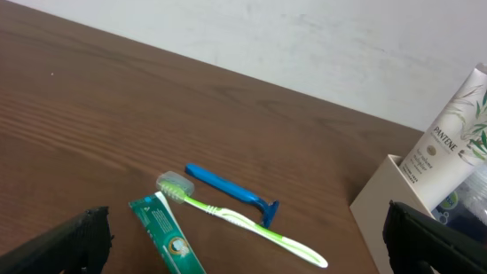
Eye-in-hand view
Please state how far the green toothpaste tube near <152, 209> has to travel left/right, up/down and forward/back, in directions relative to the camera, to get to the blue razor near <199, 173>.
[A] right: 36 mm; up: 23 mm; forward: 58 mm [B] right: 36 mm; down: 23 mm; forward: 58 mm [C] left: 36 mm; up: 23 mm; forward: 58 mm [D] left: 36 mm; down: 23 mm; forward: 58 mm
[A] right: 36 mm; up: 23 mm; forward: 58 mm
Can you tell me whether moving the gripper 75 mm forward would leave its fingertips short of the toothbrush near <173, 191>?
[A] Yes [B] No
[A] Yes
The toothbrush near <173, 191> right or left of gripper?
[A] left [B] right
[A] left
